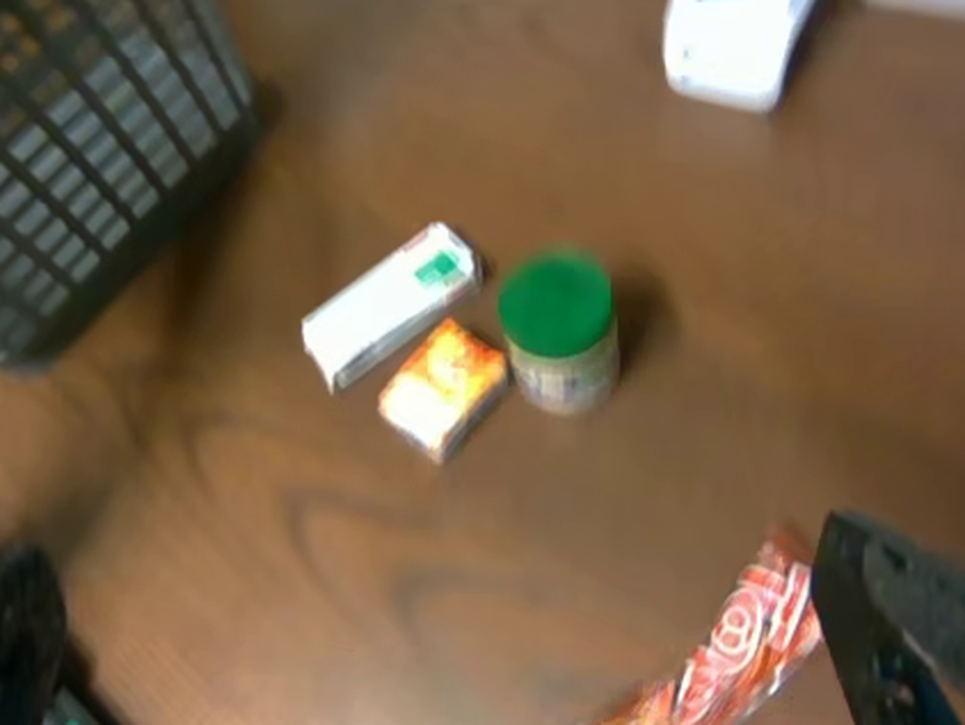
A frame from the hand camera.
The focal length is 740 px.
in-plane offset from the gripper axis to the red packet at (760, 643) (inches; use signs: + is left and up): [-6.3, -8.5]
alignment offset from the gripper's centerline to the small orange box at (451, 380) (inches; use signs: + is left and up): [-0.7, -6.4]
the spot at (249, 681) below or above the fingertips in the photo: below
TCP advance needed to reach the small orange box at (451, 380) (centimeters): 34.4
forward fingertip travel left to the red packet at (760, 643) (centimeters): 18.5
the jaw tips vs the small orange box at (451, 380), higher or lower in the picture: lower
